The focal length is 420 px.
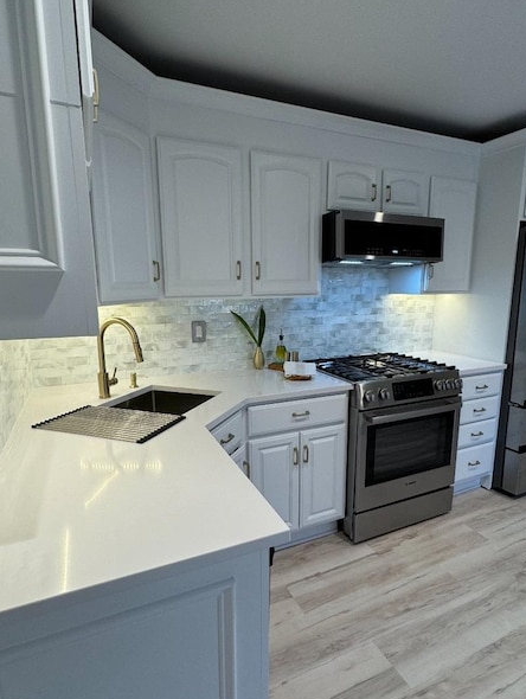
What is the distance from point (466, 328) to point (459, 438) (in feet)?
2.64

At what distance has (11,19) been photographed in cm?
68

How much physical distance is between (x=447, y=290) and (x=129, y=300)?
2.05 metres

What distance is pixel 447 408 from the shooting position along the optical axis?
243 cm

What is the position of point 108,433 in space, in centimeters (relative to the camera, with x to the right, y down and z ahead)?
(-56, 31, 155)

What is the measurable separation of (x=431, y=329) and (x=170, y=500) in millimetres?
2701

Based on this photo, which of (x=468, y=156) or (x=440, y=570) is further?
(x=468, y=156)

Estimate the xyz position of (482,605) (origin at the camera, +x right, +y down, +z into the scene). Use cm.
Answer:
(99, 116, 184)

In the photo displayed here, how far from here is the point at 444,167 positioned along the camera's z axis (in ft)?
8.94

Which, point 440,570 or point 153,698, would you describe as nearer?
point 153,698

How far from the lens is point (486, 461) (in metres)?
2.80

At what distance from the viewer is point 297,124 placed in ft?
7.54

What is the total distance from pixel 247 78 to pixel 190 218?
0.78 m

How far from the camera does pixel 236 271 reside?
7.40 ft

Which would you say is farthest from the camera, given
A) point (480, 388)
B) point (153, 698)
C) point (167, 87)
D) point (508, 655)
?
point (480, 388)

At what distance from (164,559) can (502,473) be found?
2724 millimetres

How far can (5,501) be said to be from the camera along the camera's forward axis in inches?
41.9

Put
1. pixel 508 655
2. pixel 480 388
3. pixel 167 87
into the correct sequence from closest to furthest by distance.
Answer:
pixel 508 655 → pixel 167 87 → pixel 480 388

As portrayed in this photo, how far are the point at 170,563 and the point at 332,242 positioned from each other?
1932 mm

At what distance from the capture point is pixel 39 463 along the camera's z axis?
4.21ft

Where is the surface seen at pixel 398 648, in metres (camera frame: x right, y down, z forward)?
(0.55, 1.20, 1.64)

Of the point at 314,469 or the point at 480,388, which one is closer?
the point at 314,469

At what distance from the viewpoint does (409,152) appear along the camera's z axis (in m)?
2.60
